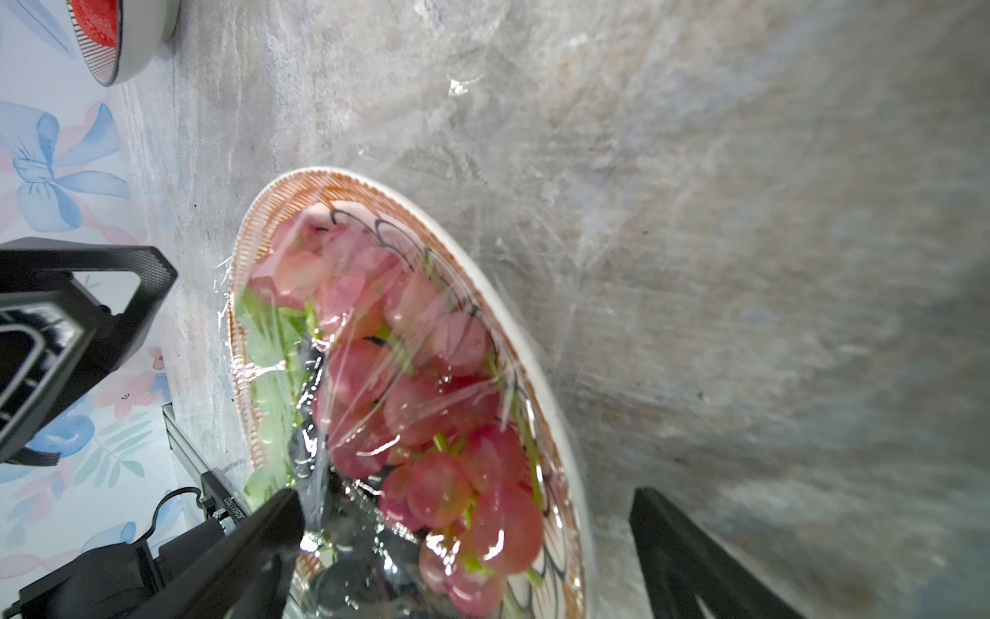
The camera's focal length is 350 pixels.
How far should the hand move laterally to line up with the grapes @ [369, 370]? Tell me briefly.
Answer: 3.3 cm left.
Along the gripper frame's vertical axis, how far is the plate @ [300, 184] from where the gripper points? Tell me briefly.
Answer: You'd move 6.9 cm up.
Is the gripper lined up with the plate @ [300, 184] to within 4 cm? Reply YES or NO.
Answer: NO
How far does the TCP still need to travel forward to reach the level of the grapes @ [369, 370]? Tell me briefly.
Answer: Close to 2.4 cm.
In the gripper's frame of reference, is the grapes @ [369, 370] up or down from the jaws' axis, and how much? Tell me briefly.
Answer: It's 2.5 cm up.
